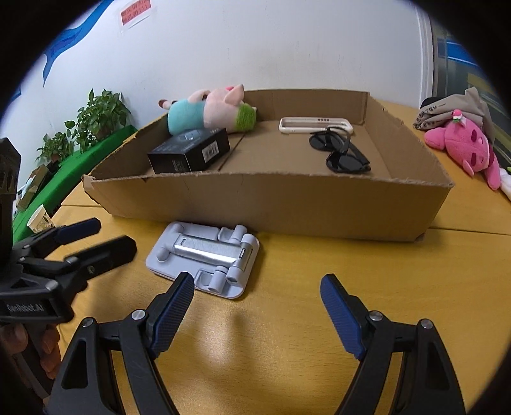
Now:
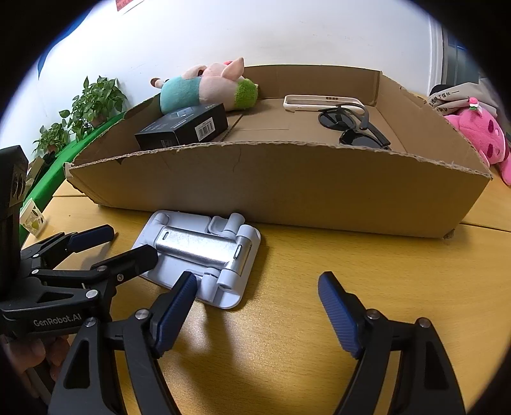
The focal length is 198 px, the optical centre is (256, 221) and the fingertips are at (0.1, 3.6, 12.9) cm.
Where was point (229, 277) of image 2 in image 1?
[235, 272]
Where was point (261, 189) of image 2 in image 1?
[259, 205]
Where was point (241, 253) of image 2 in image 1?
[244, 254]
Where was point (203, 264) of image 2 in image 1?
[214, 263]
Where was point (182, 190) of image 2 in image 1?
[197, 205]
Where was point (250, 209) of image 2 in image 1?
[250, 221]
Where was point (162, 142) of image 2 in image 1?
[173, 162]
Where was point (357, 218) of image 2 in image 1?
[335, 226]
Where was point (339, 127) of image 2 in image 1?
[327, 149]
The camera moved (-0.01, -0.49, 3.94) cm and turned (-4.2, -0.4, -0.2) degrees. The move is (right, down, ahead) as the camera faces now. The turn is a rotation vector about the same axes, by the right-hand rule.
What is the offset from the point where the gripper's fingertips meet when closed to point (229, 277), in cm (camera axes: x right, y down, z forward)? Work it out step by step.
Same point in image 1: (235, 272)
Lens distortion: small
With the camera's turn undone = (235, 272) rotated by (4.2, 0.4, 0.2) degrees = (237, 257)
Shift in y = 257 - 277 = -20 px
Pixels from centre = 257 - 221 = 36 px
Depth = (focal length · move down - pixels from centre · move ahead) / shift = (198 · (-0.49) - 36 · 3.94) / (-20) = (-97.02 - 141.84) / (-20) = -238.86 / (-20) = 11.9 cm
Right of the camera ≈ -1.7 cm
Down from the camera ≈ 3.5 cm
Offset = (right, down, depth) - fingertips = (-1.7, 3.5, 11.9) - (0.1, 3.6, 12.9) = (-1.8, -0.1, -1.0) cm
Between the fingers? yes
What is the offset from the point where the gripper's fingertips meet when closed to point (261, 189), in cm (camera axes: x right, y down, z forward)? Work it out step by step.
Same point in image 1: (259, 205)
Lens distortion: small
With the camera's turn undone = (259, 205) rotated by (4.2, 0.4, 0.2) degrees = (260, 190)
Shift in x = 260 - 261 = -1 px, too small to triangulate
Depth by eye ≈ 11.4 cm
Right of the camera = (x - centre x) · depth / focal length = (261 - 256) · 11.4 / 198 = 0.3 cm
Down from the camera = (y - centre y) · depth / focal length = (189 - 221) · 11.4 / 198 = -1.8 cm
Offset = (right, down, depth) - fingertips = (0.3, -1.8, 11.4) - (0.1, 3.6, 12.9) = (0.2, -5.4, -1.5) cm
Between the fingers? no
